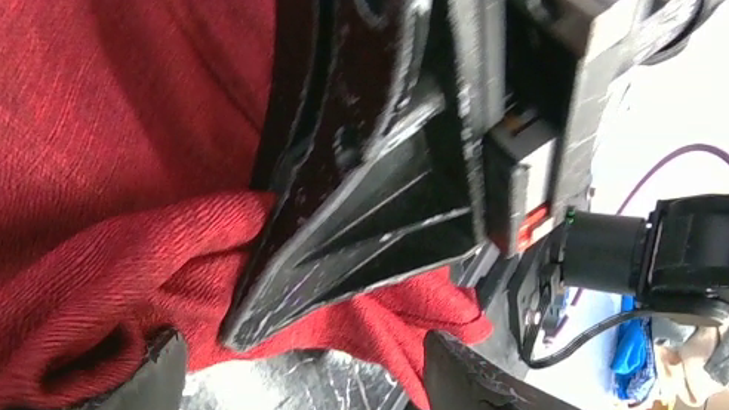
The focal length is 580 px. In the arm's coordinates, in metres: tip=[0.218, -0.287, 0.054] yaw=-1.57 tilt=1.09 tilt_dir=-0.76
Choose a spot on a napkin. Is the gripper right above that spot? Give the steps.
Napkin: pixel (27, 130)
Going straight down, the gripper lands at: (240, 328)
Error right in the picture: about -0.051 m
Error up in the picture: about 0.052 m
Picture right, in the arm's axes = (cos(yaw), sin(yaw)) = (cos(-1.57), sin(-1.57)) = (0.001, -1.000)
Picture up, in the arm's axes = (-sin(yaw), cos(yaw)) = (1.000, 0.001)
Move = error right * picture right + error up * picture up = -0.051 * (0.001, -1.000) + 0.052 * (1.000, 0.001) = (0.052, 0.051) m
Target = tip + move = (0.218, -0.287) + (0.052, 0.051) = (0.270, -0.236) m
Distance to move = sqrt(0.052^2 + 0.051^2) = 0.073 m
Lined up (within 0.02 m)? 0.073 >= 0.02, so no
